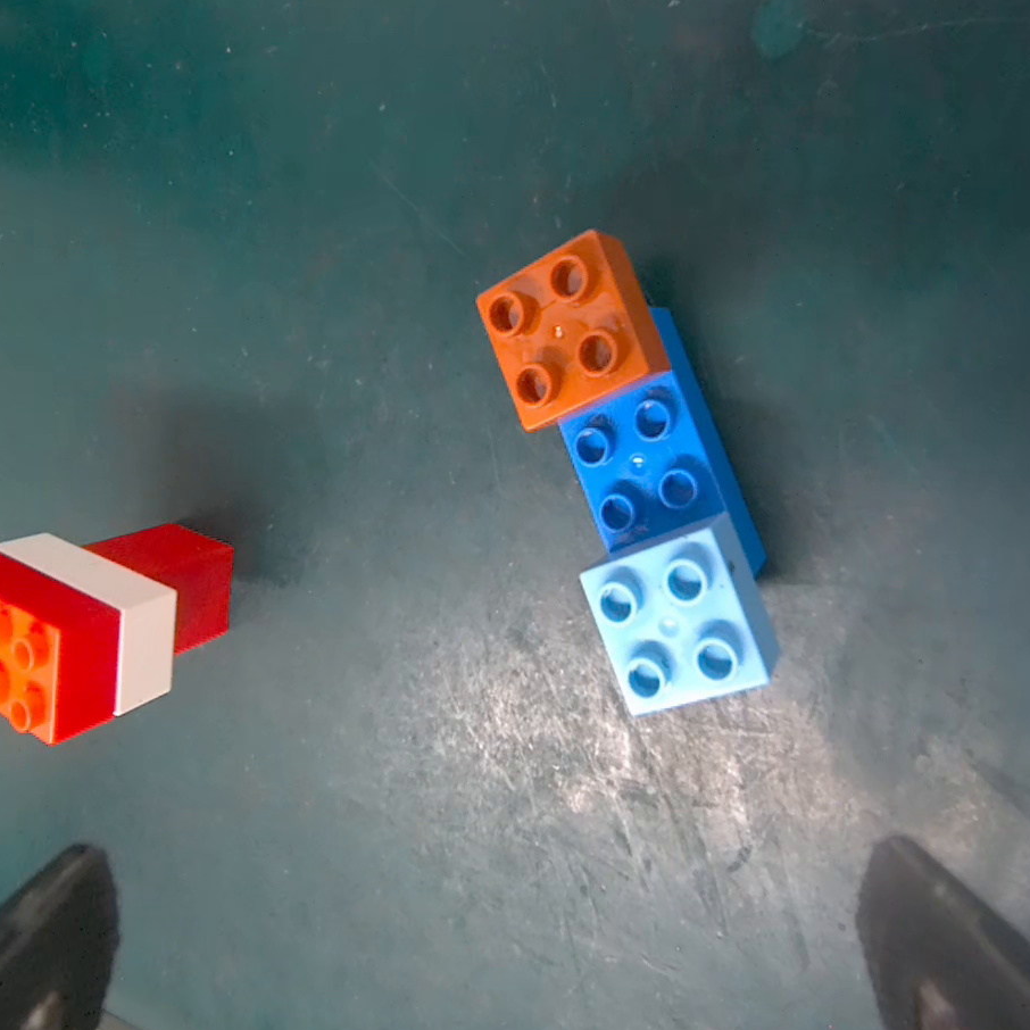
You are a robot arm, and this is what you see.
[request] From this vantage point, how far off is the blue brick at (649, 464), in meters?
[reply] 0.183 m
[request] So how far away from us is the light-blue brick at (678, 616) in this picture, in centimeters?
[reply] 16.4 cm
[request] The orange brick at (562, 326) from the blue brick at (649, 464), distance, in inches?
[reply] 1.5 in
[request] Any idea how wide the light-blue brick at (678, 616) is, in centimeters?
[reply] 3.4 cm
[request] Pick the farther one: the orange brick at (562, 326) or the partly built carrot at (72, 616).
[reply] the partly built carrot
